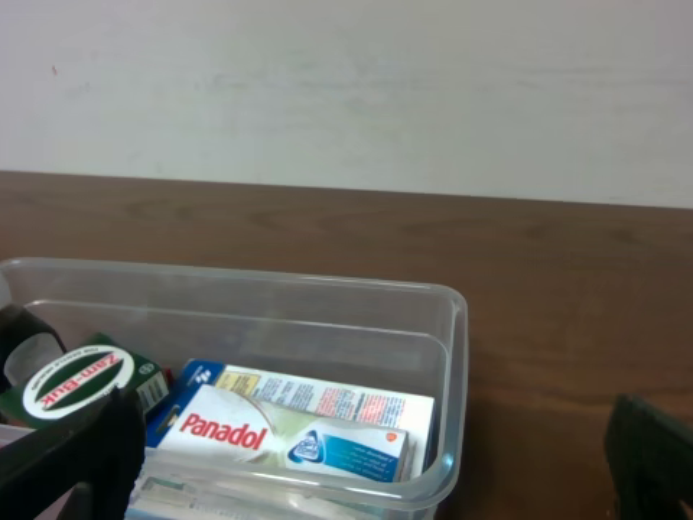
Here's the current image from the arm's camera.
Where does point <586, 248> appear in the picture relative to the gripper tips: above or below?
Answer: above
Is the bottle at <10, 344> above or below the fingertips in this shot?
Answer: above
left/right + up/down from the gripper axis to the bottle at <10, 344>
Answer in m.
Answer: left by 0.214 m, then down by 0.088 m
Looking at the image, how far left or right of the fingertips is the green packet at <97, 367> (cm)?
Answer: left by 16.0 cm
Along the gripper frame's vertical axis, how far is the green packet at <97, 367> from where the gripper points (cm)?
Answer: down by 9.7 cm
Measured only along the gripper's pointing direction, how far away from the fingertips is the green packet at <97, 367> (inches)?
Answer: 5.7 in
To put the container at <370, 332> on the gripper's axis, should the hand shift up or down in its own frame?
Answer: down
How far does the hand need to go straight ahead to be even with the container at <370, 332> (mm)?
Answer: 170 mm
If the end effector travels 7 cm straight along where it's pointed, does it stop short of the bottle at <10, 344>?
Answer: yes
